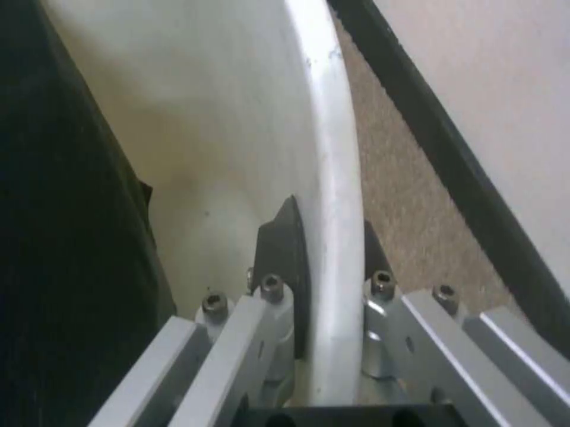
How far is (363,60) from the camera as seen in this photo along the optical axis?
1.314 feet

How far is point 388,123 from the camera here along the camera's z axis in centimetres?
38.7

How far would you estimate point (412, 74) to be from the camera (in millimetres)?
350

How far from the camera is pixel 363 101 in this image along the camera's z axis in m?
0.393

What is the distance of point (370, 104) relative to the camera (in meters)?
0.392

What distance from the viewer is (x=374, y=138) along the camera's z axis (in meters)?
0.384
